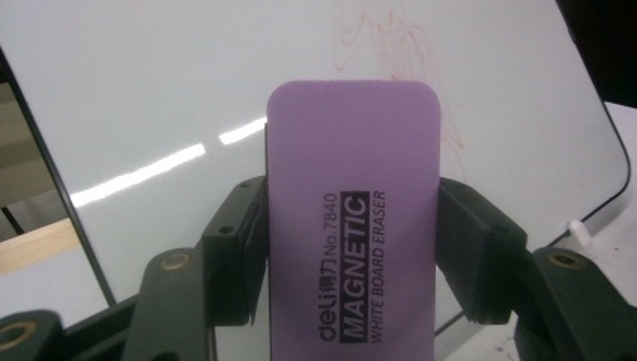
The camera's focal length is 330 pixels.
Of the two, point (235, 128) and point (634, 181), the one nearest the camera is point (235, 128).
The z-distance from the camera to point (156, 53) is 17.3 cm.
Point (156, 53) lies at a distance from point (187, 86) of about 2.3 cm.
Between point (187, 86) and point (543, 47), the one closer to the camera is point (187, 86).
